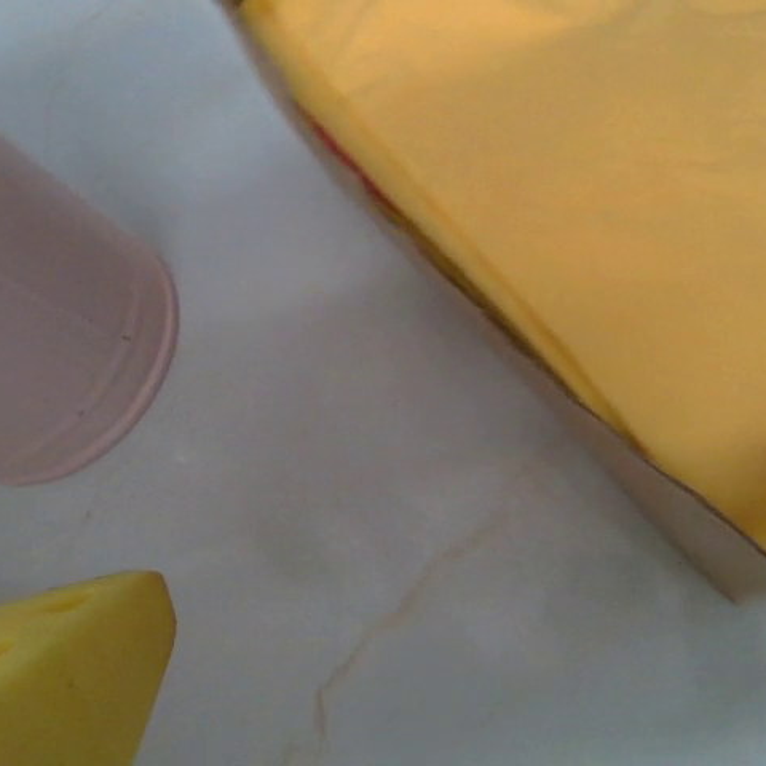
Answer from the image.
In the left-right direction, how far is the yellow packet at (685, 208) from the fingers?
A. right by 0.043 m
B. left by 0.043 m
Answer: A.
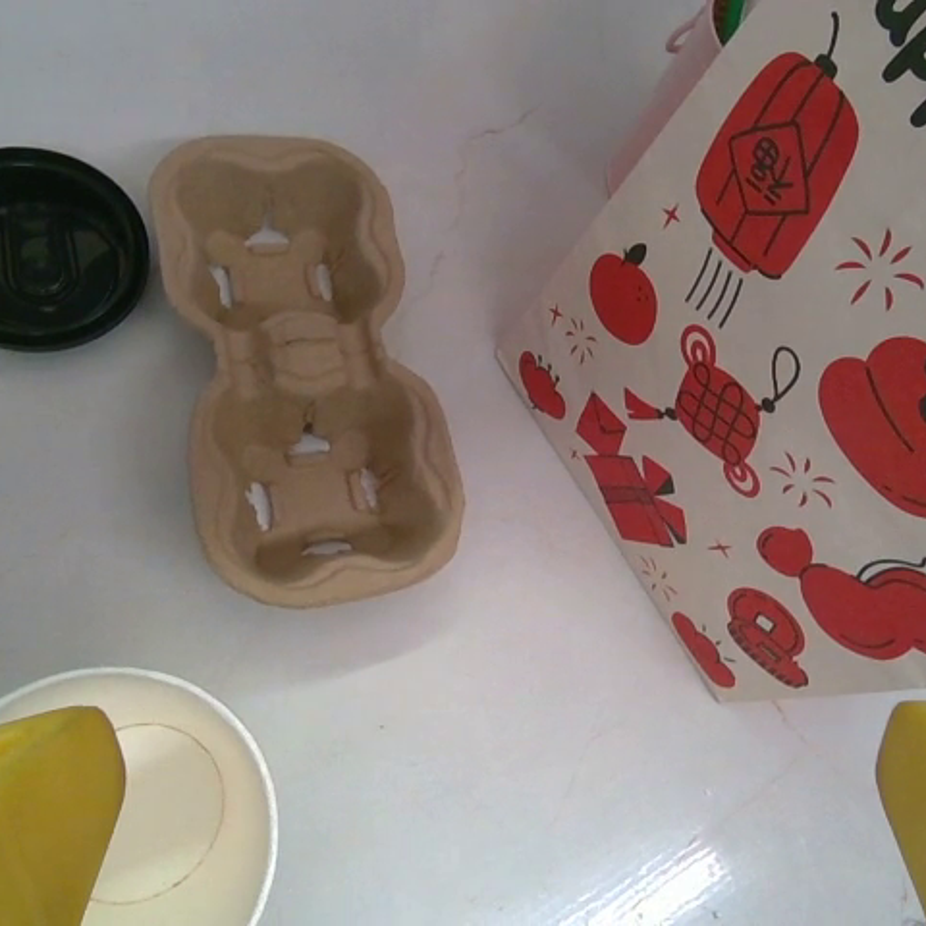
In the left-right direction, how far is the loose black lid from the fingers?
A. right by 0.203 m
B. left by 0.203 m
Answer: B.
